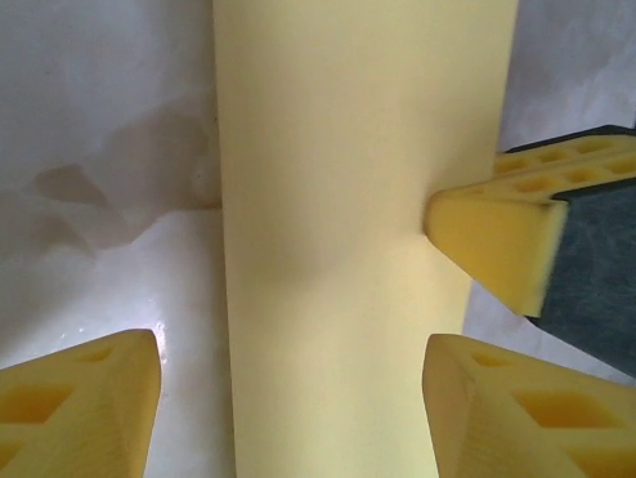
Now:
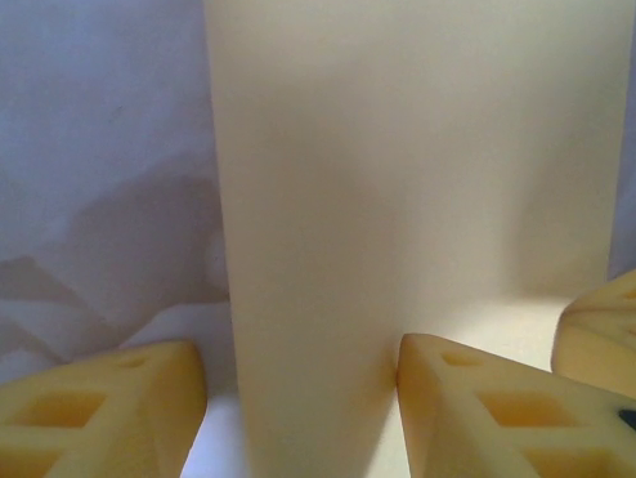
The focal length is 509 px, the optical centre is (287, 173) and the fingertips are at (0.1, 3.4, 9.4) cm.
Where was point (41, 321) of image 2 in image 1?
[79, 218]
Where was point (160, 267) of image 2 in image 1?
[164, 180]
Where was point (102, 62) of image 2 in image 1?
[136, 26]
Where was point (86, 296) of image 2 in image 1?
[113, 200]
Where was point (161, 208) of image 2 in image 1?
[167, 135]
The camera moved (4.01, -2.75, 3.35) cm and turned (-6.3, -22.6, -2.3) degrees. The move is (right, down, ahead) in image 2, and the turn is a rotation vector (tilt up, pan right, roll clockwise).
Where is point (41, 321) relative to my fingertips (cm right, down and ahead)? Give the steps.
Match in image 1: (79, 218)
Lens distortion: small
Without the rotation = (79, 218) rotated by (6.3, 22.6, 2.3) degrees = (290, 156)
Parallax in x = 290 - 41 = 249 px
Pixels from centre = 290 - 287 = 3 px
Depth = (focal length * move right - pixels from centre * move ahead) / parallax = (509 * 4.01 - 3 * 3.35) / 249 = (2041.09 - 10.05) / 249 = 2031.04 / 249 = 8.2 cm
Right of the camera = (x - centre x) * depth / focal length = (41 - 287) * 8.2 / 509 = -4.0 cm
Down from the camera = (y - centre y) * depth / focal length = (321 - 173) * 8.2 / 509 = 2.4 cm
From the fingertips = (right, down, depth) - fingertips = (-4.0, 2.4, 8.2) - (0.1, 3.4, 9.4) = (-4.1, -1.0, -1.2) cm
Between the fingers? maybe
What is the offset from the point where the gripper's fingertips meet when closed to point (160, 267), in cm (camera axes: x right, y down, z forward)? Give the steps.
Match in image 1: (164, 180)
Lens distortion: small
Without the rotation = (164, 180) rotated by (6.3, 22.6, 2.3) degrees = (369, 123)
Parallax in x = 369 - 160 = 209 px
Pixels from centre = 369 - 287 = 82 px
Depth = (focal length * move right - pixels from centre * move ahead) / parallax = (509 * 4.01 - 82 * 3.35) / 209 = (2041.09 - 274.7) / 209 = 1766.39 / 209 = 8.5 cm
Right of the camera = (x - centre x) * depth / focal length = (160 - 287) * 8.5 / 509 = -2.1 cm
Down from the camera = (y - centre y) * depth / focal length = (267 - 173) * 8.5 / 509 = 1.6 cm
From the fingertips = (right, down, depth) - fingertips = (-2.1, 1.6, 8.5) - (0.1, 3.4, 9.4) = (-2.2, -1.8, -0.9) cm
Between the fingers? no
